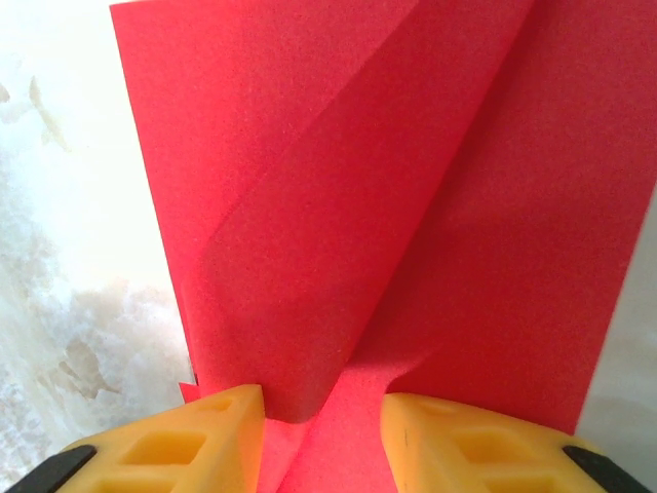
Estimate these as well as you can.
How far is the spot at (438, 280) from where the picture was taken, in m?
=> 0.074
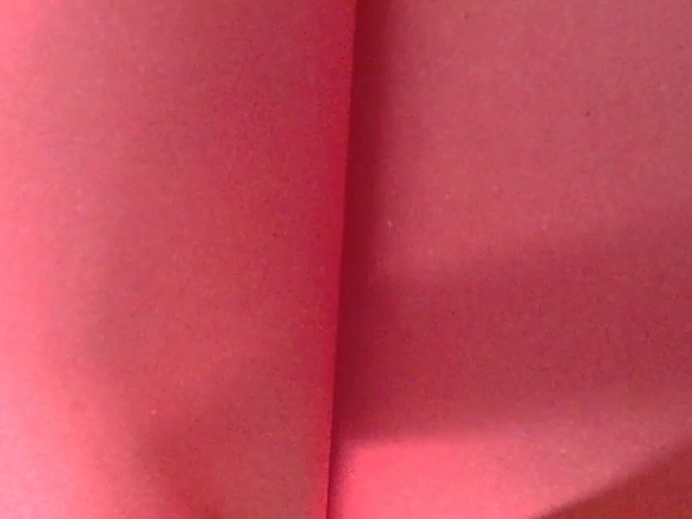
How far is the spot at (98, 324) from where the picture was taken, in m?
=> 0.084
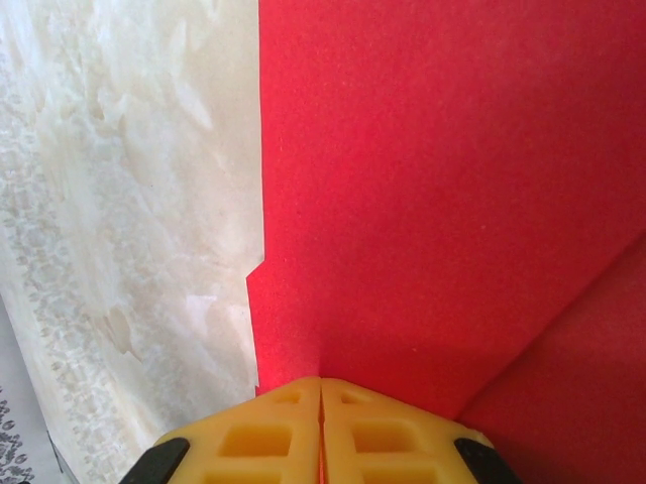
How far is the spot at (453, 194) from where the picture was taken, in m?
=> 0.060
